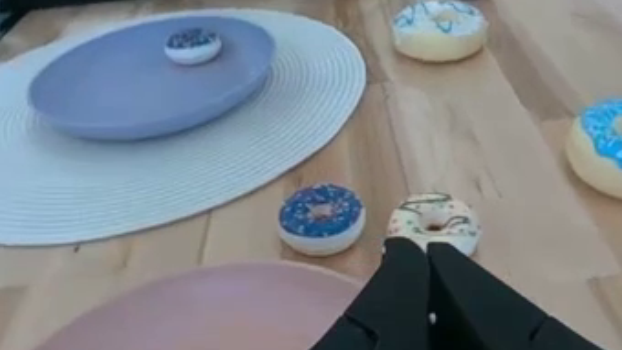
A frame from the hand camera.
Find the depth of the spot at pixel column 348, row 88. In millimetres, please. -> 468 millimetres
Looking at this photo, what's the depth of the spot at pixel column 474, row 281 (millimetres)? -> 86 millimetres
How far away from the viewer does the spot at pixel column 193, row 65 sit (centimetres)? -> 52.6 centimetres
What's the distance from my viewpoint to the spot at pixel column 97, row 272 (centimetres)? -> 33.9 centimetres
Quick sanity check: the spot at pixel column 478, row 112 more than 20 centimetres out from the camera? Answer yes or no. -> yes
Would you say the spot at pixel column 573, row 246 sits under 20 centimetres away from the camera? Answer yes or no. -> no
